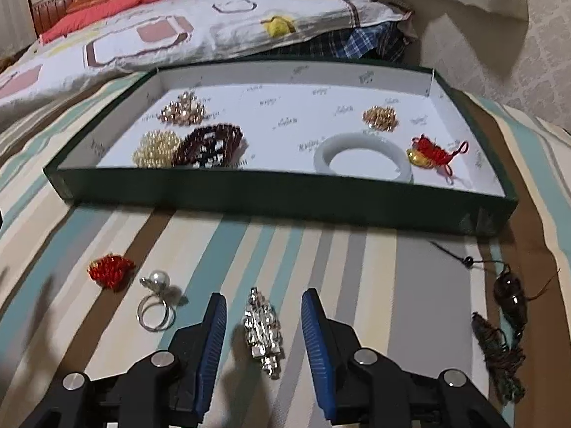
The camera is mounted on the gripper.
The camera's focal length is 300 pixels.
If the items were listed from top to bottom as they appear in the image, would the red knot charm come after the silver brooch? No.
If the silver brooch is tapped gently on its right side as the camera sees it, so it shifts a bit, are the dark corded pendant and the silver brooch further apart or closer together afterwards? Further apart.
Moving the red knot charm and the silver brooch only sideways so that one eclipses the other as seen from the camera, which gets eclipsed, the silver brooch or the red knot charm? The red knot charm.
If the red knot charm is struck on the side facing toward the silver brooch, which way does it get knocked from the camera's view, right or left? Right.
Does the silver brooch fall short of being as far from the camera as the red knot charm? Yes.
Which of the red knot charm or the dark corded pendant would a wiper moving upward from the image's bottom border reach sooner? The dark corded pendant.
